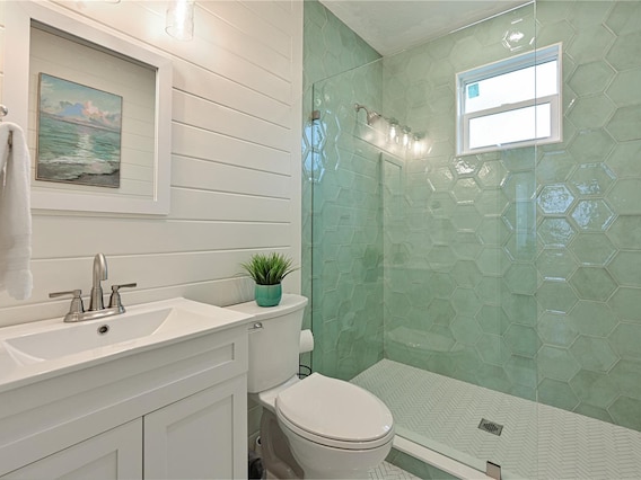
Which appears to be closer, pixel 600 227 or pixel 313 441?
pixel 313 441

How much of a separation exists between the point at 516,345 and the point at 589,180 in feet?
3.54

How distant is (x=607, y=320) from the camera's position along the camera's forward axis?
1.80m

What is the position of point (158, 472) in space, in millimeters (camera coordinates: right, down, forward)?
(-422, 610, 855)

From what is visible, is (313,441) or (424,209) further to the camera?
(424,209)

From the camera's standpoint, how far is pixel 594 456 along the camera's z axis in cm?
153

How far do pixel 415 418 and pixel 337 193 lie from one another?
4.58ft

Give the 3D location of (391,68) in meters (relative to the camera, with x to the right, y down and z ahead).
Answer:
(0.45, -1.10, 2.04)

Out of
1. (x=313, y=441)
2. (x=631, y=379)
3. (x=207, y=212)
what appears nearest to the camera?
(x=313, y=441)

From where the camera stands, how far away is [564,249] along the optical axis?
1.92 m

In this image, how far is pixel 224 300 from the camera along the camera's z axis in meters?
1.53

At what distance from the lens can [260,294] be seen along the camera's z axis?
1.42m

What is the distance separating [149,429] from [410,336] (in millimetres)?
1654

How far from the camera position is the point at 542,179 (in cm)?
198

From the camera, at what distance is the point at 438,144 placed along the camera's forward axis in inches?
76.0

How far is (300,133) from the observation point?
1951 mm

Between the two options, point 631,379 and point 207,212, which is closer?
point 207,212

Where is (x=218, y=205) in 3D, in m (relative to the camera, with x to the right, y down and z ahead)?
(-0.47, -0.16, 1.52)

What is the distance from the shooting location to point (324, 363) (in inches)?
81.1

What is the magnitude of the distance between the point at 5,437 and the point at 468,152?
210cm

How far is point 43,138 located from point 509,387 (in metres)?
2.21

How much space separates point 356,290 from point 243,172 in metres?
1.08

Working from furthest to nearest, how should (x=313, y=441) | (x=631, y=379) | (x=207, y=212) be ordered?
1. (x=631, y=379)
2. (x=207, y=212)
3. (x=313, y=441)
